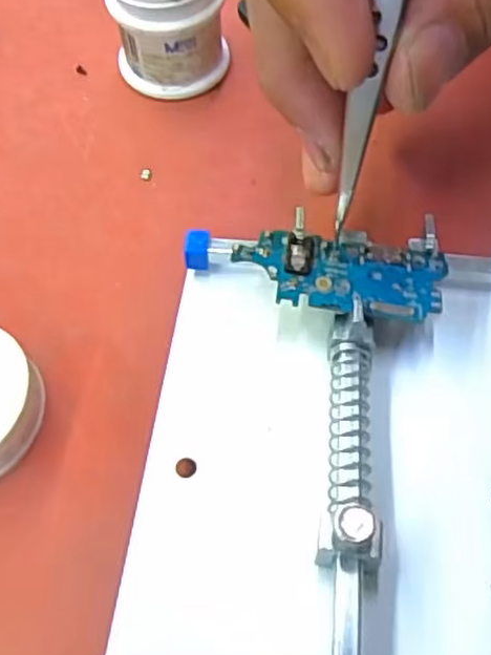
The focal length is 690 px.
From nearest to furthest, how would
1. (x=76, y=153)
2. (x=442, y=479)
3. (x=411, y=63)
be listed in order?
(x=411, y=63)
(x=442, y=479)
(x=76, y=153)

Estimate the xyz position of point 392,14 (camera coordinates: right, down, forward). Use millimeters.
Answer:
(27, -56, 118)

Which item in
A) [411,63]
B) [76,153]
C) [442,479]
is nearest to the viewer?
[411,63]

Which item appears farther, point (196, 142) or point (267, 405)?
point (196, 142)

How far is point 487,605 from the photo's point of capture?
0.133 m

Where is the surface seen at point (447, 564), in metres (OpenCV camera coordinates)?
(0.038, 0.044, 0.138)

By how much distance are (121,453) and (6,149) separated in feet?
0.324

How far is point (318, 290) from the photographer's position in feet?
0.507

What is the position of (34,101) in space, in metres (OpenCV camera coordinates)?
(-0.065, -0.070, 0.209)

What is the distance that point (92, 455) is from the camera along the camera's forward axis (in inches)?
6.31

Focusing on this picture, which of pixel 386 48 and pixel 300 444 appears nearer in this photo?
pixel 386 48

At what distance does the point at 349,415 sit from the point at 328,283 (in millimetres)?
29

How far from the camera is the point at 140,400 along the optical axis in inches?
6.54

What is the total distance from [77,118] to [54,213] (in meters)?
0.036

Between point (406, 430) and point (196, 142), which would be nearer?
point (406, 430)

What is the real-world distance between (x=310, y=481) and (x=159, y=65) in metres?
0.125

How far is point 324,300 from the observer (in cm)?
15.3

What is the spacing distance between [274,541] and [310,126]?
0.272ft

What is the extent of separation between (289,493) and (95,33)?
6.34 inches

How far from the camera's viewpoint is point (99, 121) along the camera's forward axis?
20.3cm

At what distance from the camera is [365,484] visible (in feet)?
0.480

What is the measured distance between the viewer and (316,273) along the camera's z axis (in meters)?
0.157

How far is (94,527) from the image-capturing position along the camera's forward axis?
0.153 meters
